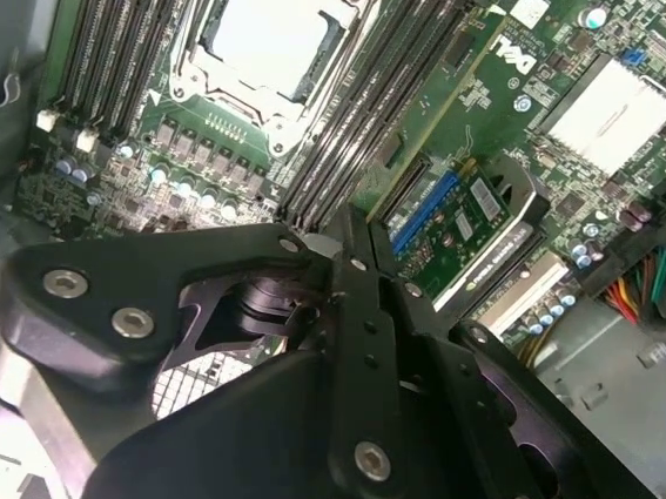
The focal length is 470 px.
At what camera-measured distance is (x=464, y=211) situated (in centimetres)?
22.0

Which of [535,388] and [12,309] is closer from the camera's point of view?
[12,309]

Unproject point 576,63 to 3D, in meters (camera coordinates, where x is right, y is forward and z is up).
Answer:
(0.114, 0.220, 0.087)

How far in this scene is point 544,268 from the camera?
270 millimetres

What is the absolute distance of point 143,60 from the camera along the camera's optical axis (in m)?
0.223

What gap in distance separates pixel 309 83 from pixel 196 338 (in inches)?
6.26

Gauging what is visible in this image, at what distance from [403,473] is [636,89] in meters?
0.225

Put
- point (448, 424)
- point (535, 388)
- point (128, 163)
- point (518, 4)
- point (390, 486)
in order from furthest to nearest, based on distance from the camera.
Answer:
point (128, 163), point (518, 4), point (535, 388), point (448, 424), point (390, 486)

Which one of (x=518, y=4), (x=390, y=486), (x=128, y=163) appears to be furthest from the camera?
(x=128, y=163)

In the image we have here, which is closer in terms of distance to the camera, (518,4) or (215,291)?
(215,291)

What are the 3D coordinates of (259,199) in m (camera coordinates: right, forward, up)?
(-0.042, 0.262, 0.028)

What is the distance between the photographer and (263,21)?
0.208m

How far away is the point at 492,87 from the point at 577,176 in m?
0.071

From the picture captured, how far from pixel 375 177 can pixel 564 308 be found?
0.159 meters

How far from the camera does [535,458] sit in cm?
10.1

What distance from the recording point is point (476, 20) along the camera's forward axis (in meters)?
0.204

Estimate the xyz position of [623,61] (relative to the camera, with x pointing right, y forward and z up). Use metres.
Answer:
(0.135, 0.218, 0.087)

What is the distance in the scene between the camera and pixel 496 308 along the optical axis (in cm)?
29.1

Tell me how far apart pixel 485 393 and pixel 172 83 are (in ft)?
0.679

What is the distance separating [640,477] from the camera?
0.217 meters

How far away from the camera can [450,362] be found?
0.097 metres

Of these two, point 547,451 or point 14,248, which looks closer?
point 547,451

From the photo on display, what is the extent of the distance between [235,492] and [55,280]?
0.043 meters
